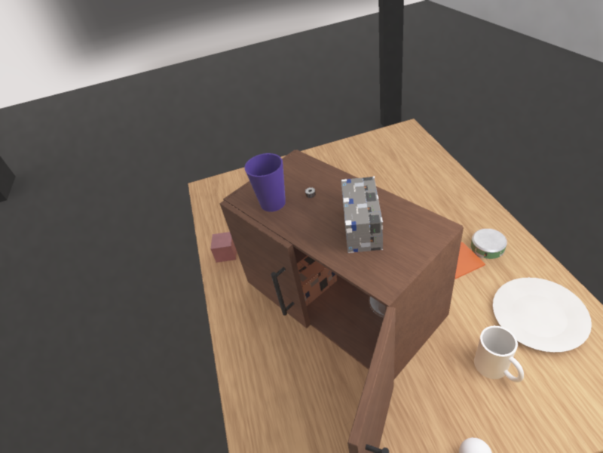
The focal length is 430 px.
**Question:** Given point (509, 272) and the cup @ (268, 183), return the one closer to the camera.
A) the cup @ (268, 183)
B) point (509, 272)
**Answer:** A

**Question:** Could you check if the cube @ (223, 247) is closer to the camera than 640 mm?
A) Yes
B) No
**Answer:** B

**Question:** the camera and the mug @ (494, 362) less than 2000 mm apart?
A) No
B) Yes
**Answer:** B

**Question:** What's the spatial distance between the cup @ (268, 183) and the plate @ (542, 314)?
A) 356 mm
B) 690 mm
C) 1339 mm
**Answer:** B

